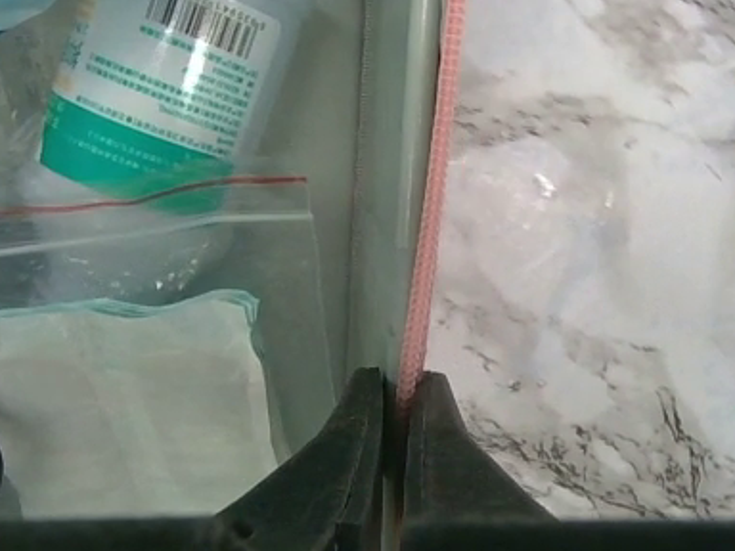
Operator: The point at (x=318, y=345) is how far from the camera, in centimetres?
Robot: 20.5cm or so.
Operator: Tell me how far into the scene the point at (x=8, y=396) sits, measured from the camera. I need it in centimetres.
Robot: About 16.0cm from the camera.
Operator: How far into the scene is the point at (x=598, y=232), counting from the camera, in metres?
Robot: That's 0.218m.
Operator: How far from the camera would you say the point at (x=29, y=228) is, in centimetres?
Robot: Maybe 17.8cm.
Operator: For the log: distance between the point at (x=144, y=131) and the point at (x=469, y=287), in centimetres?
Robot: It comes to 10.0cm.
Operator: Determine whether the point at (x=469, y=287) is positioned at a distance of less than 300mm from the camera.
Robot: Yes.
